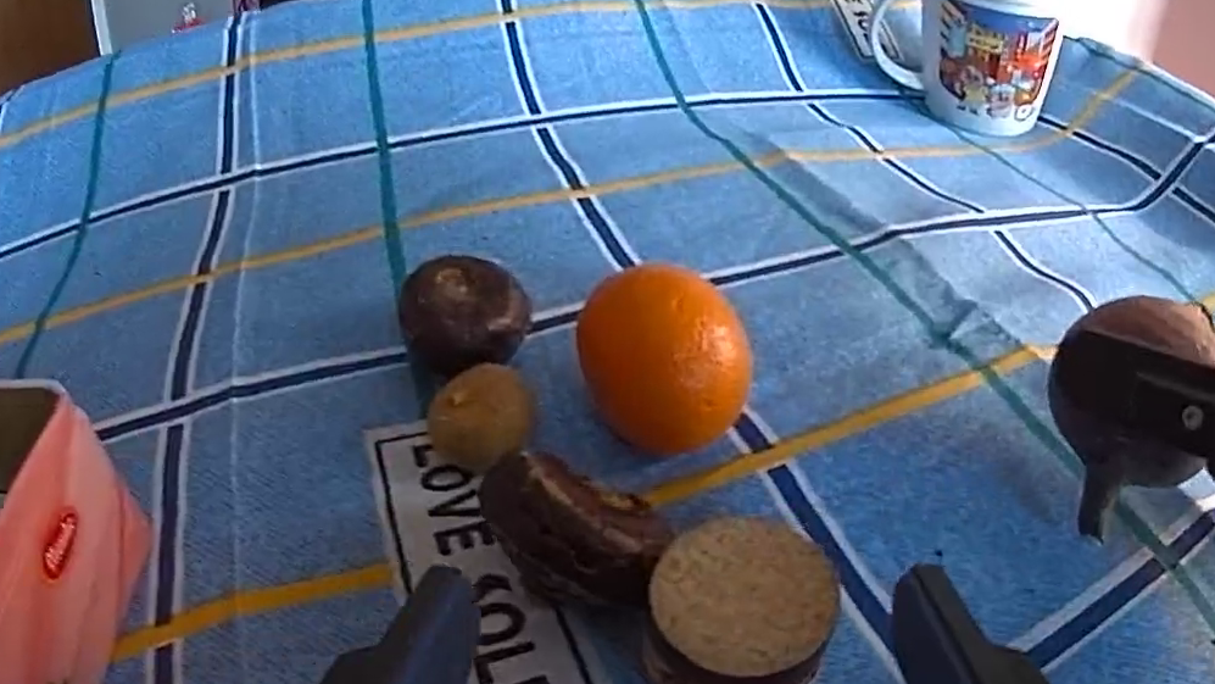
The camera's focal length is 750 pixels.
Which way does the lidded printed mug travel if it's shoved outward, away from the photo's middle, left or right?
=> right
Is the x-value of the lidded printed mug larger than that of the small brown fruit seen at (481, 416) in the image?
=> yes
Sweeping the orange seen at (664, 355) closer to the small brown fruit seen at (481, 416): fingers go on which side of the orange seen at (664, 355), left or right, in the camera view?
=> right
